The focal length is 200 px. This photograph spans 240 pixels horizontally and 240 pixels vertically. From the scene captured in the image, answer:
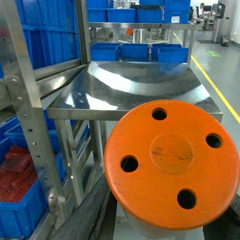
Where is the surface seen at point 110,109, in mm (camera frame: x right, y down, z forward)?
(-30, -32, 635)

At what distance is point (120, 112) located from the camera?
0.627 meters

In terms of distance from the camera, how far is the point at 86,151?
51.20 inches

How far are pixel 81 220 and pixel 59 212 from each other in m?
0.827

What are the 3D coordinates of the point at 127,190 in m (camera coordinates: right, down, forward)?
(0.002, 0.022, 0.063)

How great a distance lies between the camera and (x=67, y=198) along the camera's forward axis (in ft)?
2.972

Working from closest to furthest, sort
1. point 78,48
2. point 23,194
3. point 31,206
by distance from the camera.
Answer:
point 31,206, point 23,194, point 78,48

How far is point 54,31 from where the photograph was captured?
0.887 meters

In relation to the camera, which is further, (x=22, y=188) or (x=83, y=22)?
(x=83, y=22)

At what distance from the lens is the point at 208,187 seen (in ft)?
0.201

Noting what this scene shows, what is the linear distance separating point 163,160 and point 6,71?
543 mm

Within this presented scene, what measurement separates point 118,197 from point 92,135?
132.3cm

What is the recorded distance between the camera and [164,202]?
0.197 feet

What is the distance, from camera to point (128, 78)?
0.915 metres

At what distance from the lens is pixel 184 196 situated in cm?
6.2

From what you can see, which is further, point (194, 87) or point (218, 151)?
point (194, 87)

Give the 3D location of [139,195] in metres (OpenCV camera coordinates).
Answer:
(0.006, 0.023, 0.062)

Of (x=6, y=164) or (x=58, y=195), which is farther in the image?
(x=6, y=164)

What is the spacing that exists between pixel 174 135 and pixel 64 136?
66.0cm

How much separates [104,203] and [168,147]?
28mm

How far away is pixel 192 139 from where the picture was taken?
6.4cm

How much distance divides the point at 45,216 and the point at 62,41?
2.467ft

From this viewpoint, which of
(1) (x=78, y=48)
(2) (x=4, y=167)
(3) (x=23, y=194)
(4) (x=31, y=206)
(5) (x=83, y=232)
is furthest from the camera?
(1) (x=78, y=48)
